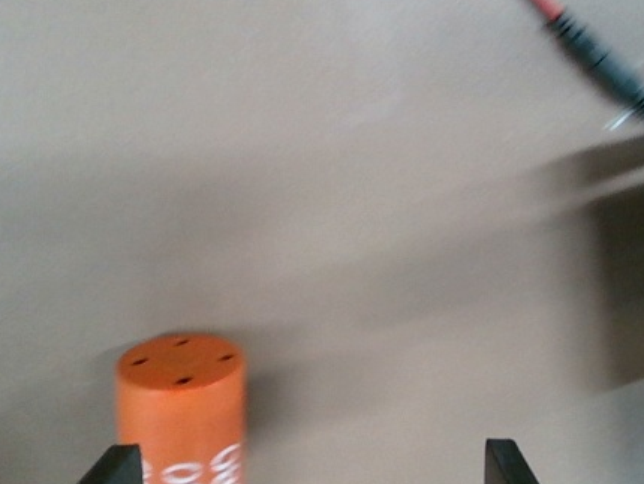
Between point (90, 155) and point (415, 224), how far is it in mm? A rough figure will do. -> 125
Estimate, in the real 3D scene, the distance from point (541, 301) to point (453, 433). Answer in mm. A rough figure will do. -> 73
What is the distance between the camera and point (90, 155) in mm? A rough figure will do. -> 212
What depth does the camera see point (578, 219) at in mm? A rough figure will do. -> 240
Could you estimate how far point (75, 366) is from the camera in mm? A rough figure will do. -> 235
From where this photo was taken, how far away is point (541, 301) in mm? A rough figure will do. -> 249
